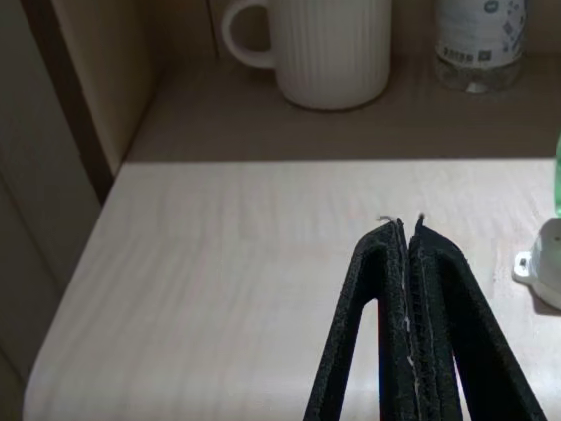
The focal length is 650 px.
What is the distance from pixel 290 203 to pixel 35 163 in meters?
0.349

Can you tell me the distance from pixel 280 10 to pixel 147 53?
12.9 centimetres

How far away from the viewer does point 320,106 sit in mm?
500

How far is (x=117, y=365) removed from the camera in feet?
1.117

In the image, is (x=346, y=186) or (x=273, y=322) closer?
(x=273, y=322)

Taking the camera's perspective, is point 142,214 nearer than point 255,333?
No

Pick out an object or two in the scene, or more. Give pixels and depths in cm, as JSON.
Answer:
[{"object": "white table", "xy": [267, 320], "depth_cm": 35.0}]

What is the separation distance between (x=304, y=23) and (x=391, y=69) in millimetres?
106

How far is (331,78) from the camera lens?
48.5 cm

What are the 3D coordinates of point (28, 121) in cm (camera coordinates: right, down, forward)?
(-22.9, -8.0, 63.7)

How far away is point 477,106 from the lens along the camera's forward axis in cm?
48.7

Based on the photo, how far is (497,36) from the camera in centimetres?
46.9

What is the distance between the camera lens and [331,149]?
46.3 cm

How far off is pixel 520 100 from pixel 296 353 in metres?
0.284

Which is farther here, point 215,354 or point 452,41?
point 452,41

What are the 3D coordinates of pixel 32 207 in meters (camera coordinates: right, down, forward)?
(-0.254, -0.001, 0.710)

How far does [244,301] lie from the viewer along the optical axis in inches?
14.25

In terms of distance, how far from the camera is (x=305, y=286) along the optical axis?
364 mm
